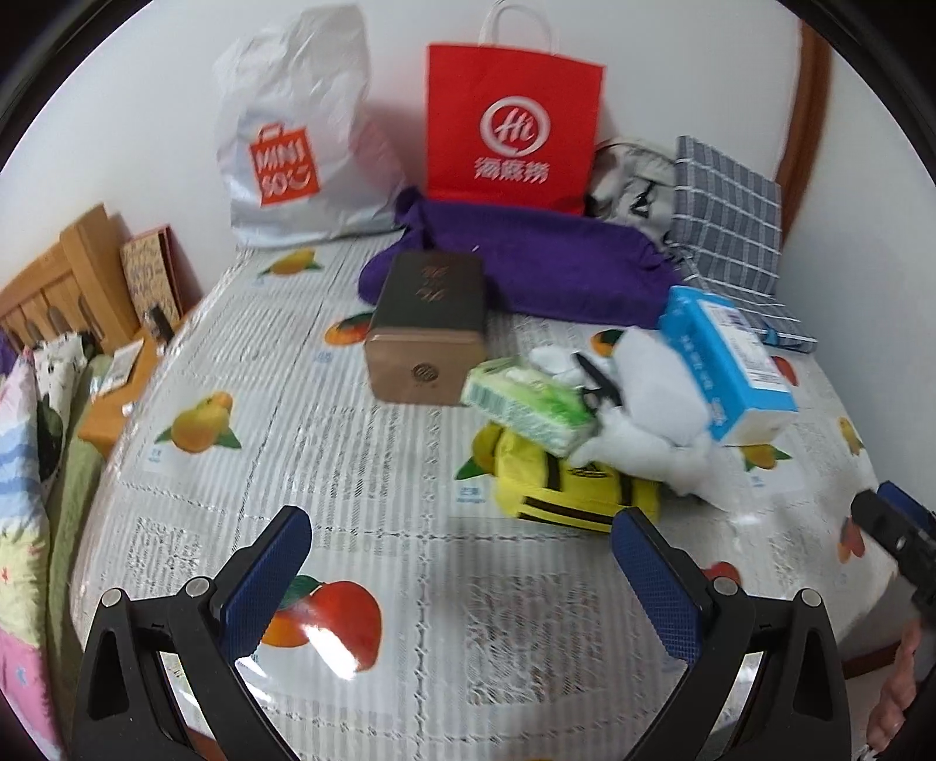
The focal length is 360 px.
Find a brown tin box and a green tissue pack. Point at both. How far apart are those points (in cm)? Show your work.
Brown tin box: pixel (424, 342), depth ~ 22.1 cm
Green tissue pack: pixel (508, 389), depth ~ 20.5 cm
Gap in the image plane ~ 5.9 cm
Depth gap = 22.1 - 20.5 = 1.6 cm
Straight-line distance = sqrt(gap in the image plane**2 + depth gap**2) = sqrt(5.9**2 + 1.6**2) = 6.1 cm
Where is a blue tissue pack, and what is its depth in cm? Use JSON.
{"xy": [749, 397], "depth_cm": 21.5}
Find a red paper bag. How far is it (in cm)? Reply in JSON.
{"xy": [512, 117], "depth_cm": 34.4}
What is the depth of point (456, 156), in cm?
39.3
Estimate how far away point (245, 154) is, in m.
0.30
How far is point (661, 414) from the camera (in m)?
0.19
